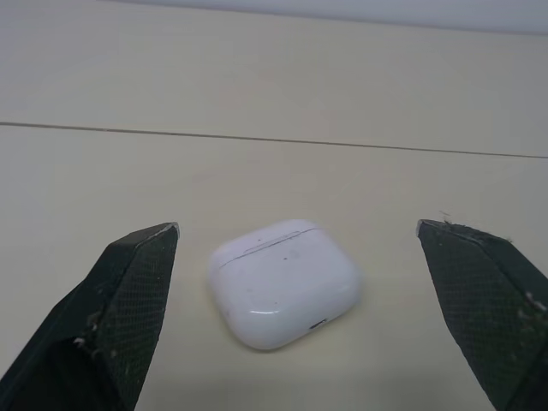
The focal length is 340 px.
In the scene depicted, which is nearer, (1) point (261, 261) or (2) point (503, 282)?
(2) point (503, 282)

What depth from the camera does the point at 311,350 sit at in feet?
0.42

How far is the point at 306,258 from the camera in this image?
0.14 meters

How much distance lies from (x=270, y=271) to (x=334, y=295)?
0.091ft

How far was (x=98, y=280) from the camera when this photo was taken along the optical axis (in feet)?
0.21

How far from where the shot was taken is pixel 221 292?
13.1cm

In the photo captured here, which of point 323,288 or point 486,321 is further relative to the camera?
point 323,288

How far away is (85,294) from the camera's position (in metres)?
0.06

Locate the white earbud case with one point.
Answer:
(284, 282)

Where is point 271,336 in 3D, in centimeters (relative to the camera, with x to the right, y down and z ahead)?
(-0.1, 4.9, 12.3)

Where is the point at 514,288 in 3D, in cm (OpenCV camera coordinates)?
(4.5, 1.6, 6.3)

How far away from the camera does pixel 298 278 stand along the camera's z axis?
13.5 centimetres

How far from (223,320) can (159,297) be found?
0.06 m

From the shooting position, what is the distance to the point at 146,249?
78 millimetres

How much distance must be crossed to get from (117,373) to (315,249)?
97 millimetres

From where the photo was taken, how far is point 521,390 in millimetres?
61

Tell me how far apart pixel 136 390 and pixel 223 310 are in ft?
0.20

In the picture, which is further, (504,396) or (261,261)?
(261,261)
